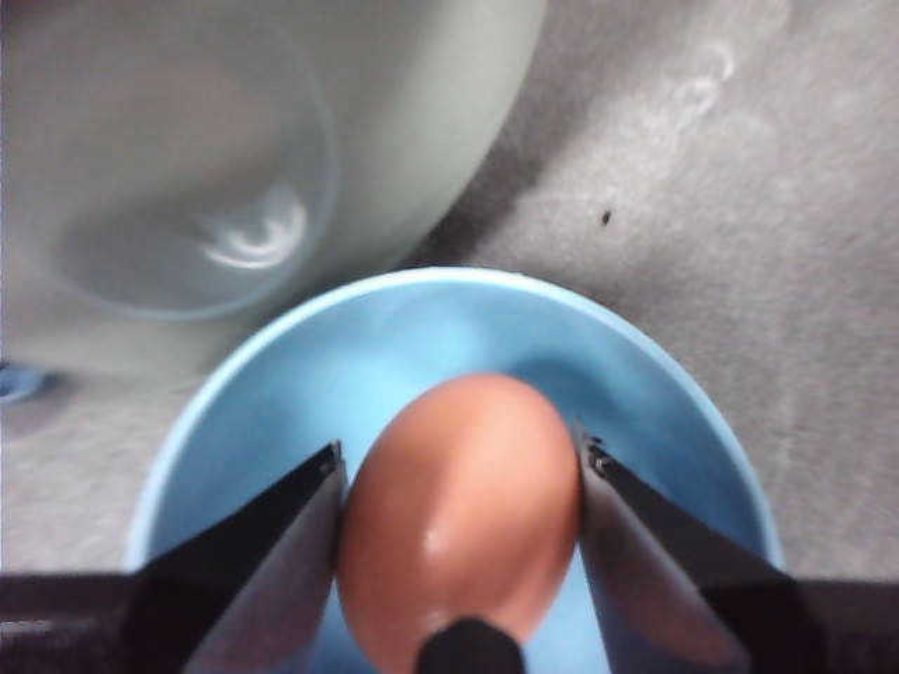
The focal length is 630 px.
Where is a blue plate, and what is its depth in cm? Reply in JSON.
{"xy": [323, 375], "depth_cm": 14.5}
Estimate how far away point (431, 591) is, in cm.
9.4
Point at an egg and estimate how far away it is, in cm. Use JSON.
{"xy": [464, 511], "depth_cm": 10.0}
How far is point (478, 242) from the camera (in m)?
0.185
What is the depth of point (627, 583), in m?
0.101
